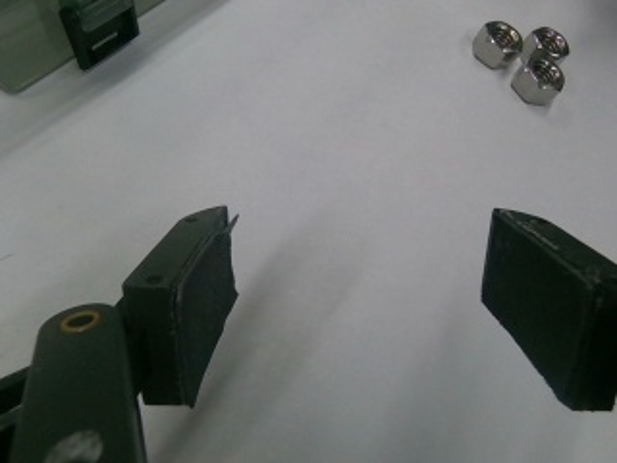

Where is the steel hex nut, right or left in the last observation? right
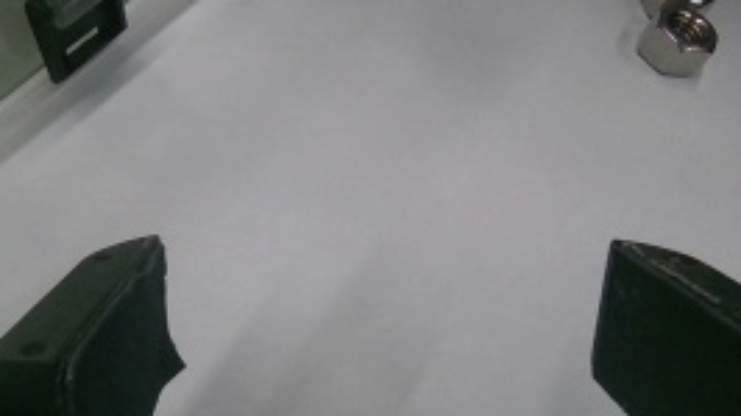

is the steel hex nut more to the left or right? right
